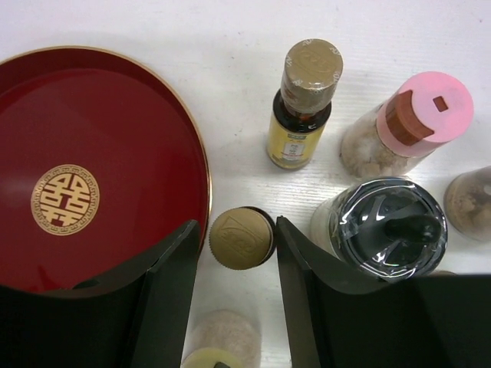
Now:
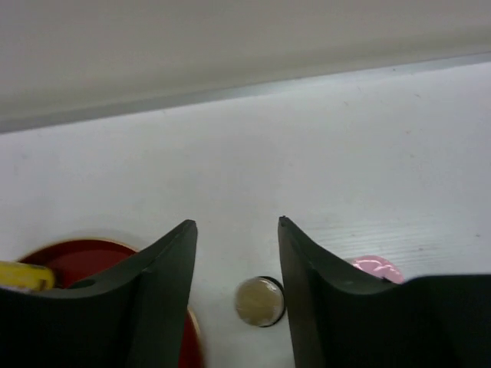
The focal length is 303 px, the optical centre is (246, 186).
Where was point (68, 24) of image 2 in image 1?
out of view
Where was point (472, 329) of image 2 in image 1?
on the gripper
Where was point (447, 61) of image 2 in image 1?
out of view
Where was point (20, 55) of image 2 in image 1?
out of view
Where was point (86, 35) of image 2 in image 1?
out of view
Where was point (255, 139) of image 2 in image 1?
out of view
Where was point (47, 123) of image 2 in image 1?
out of view
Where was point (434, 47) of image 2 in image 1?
out of view
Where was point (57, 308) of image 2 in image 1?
on the gripper
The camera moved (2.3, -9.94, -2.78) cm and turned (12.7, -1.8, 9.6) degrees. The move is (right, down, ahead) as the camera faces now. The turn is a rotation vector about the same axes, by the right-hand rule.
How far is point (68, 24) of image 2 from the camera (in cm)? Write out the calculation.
Same point in image 1: out of view, so can't triangulate
Depth by eye ≈ 32.3 cm
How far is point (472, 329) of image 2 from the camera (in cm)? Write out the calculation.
Same point in image 1: it moves with the camera, so can't triangulate
Depth by eye ≈ 3.0 cm
